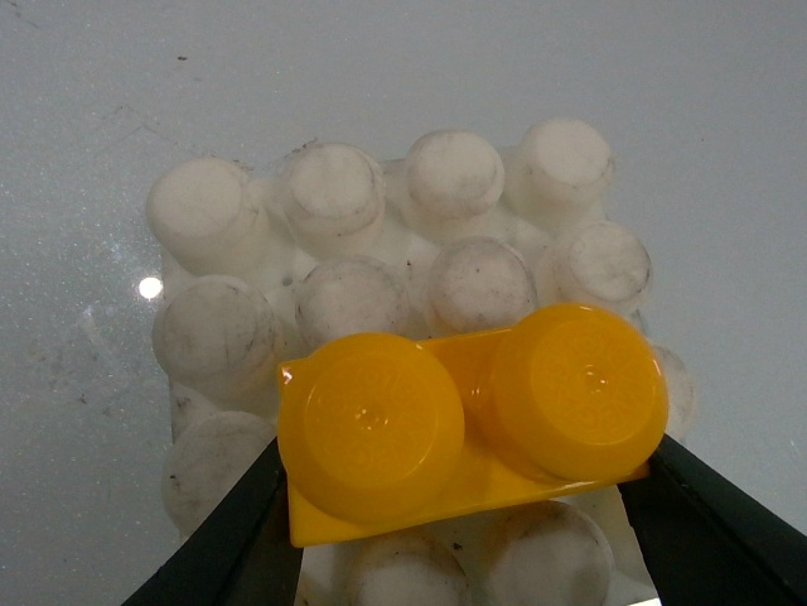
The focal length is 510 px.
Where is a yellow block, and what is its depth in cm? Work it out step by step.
Position in the image: (401, 432)
Endpoints: (280, 450), (663, 380)
Size in the image = √((663 − 280)² + (450 − 380)²) = 389 px
Actual size ≈ 5.7 cm
Distance from the camera = focal length × actual size ÷ size in the image = 510 × 5.7 ÷ 389 = 7.5 cm
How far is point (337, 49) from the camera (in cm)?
16.9
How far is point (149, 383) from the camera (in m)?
0.132
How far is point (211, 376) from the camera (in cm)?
10.0
